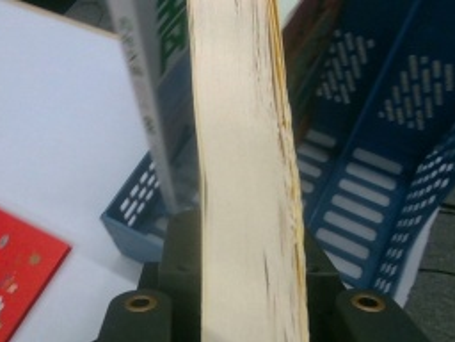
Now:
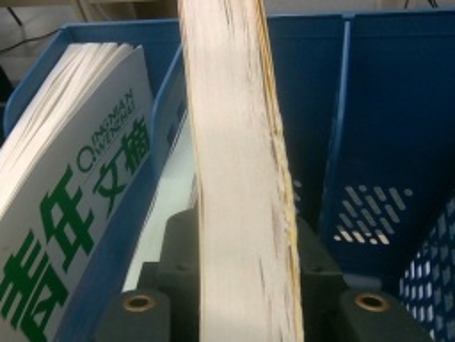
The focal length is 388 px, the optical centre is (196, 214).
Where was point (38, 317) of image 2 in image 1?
[167, 44]
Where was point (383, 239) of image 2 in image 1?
[419, 123]
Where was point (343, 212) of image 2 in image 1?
[397, 85]
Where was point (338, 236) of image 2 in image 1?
[383, 112]
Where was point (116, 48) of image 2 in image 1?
out of view
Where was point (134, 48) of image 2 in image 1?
out of view
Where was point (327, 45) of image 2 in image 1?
out of view
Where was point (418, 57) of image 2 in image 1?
out of view
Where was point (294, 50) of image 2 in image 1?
out of view
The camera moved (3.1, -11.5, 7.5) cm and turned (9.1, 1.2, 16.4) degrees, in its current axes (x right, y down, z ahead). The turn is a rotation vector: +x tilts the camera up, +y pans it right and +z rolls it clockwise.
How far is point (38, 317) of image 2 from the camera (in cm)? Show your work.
In image 1: (167, 44)
Lens distortion: small
Corrected for the turn = (167, 44) rotated by (-9.1, -1.2, -16.4) degrees = (125, 127)
Parallax in y = 127 − 317 = -190 px
Pixels from centre = 127 − 214 = -87 px
Depth = (focal length × move down − pixels from centre × move ahead) / parallax = (388 × (-11.5) − (-87) × 7.5) / (-190) = (-4462 − (-652.5)) / (-190) = -3809.5 / (-190) = 20.1 cm
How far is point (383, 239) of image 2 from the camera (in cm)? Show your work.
In image 1: (419, 123)
Lens distortion: small
Corrected for the turn = (419, 123) rotated by (-9.1, -1.2, -16.4) degrees = (376, 131)
Parallax in y = 131 − 239 = -108 px
Pixels from centre = 131 − 214 = -83 px
Depth = (focal length × move down − pixels from centre × move ahead) / parallax = (388 × (-11.5) − (-83) × 7.5) / (-108) = (-4462 − (-622.5)) / (-108) = -3839.5 / (-108) = 35.6 cm
